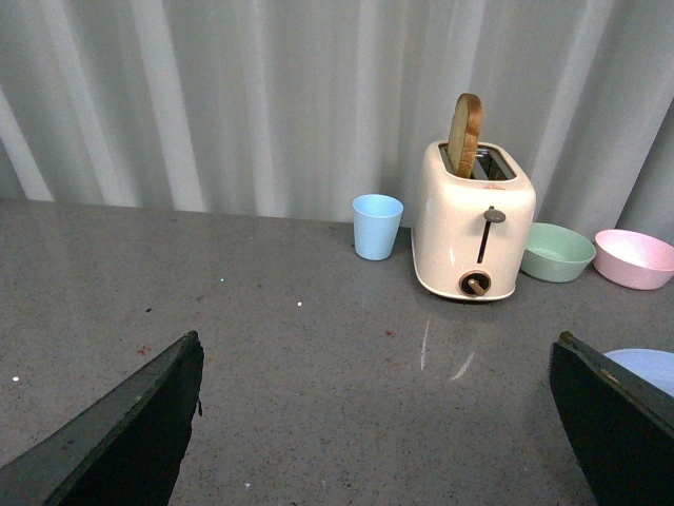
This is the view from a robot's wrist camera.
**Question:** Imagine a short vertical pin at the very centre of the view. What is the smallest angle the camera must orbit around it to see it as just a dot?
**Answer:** 60°

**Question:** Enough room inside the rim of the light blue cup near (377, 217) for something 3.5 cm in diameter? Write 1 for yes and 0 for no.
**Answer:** 1

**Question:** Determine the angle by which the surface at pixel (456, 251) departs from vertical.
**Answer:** 1°

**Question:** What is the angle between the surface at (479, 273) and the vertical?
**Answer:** 11°

